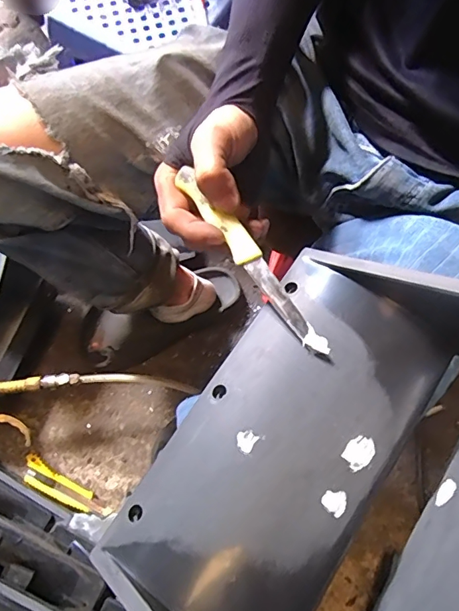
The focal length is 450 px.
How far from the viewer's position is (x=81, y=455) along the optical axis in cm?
72.7

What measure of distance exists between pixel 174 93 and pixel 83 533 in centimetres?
64.1

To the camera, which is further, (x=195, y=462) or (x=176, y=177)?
(x=176, y=177)

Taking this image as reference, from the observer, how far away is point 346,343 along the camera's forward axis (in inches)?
11.08

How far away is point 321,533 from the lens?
251 millimetres

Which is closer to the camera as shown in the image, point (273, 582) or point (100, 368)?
point (273, 582)

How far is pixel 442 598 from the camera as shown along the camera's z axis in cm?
19.4

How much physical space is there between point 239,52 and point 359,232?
0.171 metres

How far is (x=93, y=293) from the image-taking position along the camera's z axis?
1.844 feet

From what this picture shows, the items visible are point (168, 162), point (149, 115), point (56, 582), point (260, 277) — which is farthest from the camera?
point (56, 582)

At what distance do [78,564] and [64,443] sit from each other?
216 millimetres

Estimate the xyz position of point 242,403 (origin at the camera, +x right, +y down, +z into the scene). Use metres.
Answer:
(0.008, 0.060, 0.276)

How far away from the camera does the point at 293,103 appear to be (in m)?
0.416

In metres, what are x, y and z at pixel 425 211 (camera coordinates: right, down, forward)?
(0.156, -0.075, 0.360)

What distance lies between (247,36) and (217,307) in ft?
1.536

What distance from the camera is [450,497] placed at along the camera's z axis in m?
0.231

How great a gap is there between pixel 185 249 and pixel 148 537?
1.819 ft

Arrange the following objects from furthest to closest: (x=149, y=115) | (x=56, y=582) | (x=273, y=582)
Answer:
1. (x=56, y=582)
2. (x=149, y=115)
3. (x=273, y=582)

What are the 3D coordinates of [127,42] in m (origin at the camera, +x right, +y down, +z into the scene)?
(-0.140, -0.360, 0.622)

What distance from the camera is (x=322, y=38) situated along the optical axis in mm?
416

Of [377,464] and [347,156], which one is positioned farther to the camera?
[347,156]

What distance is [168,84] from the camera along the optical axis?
0.364m
